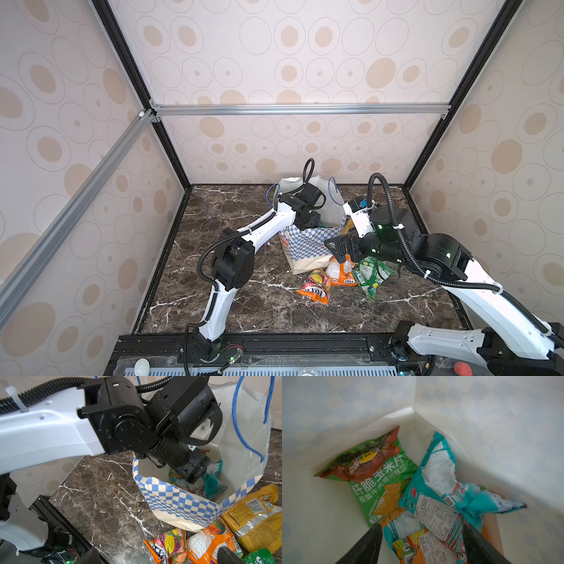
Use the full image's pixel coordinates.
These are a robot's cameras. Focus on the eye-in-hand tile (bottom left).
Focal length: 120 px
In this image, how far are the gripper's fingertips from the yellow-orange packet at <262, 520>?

384 mm.

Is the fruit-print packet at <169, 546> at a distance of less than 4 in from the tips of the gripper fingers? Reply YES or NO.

NO.

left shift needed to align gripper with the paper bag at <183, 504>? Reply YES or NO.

NO.

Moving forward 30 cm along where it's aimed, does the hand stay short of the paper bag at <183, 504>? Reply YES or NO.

NO.

